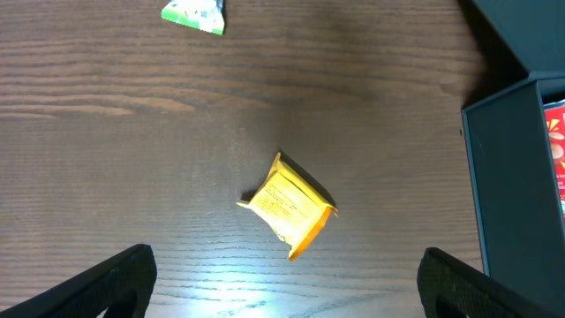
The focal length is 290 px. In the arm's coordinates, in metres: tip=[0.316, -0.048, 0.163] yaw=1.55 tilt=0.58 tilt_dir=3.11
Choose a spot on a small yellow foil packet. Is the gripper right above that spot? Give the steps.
Small yellow foil packet: pixel (287, 202)
Spot straight below the gripper: (281, 220)
Offset right in the picture: about 0.006 m
Offset up in the picture: about 0.015 m
Picture right, in the arm's axes = (cos(yaw), sin(yaw)) = (cos(1.55), sin(1.55)) = (0.021, 1.000)
Picture up, in the arm's axes = (-sin(yaw), cos(yaw)) = (-1.000, 0.021)
Move = offset right * picture right + offset up * picture up = 0.006 * (0.021, 1.000) + 0.015 * (-1.000, 0.021) = (-0.015, 0.006) m
New position = tip + move = (0.316, -0.048) + (-0.015, 0.006) = (0.301, -0.042) m
Distance to move = sqrt((-0.015)^2 + 0.006^2) = 0.016 m
Lined up (within 0.02 m)? 0.016 < 0.02, so yes
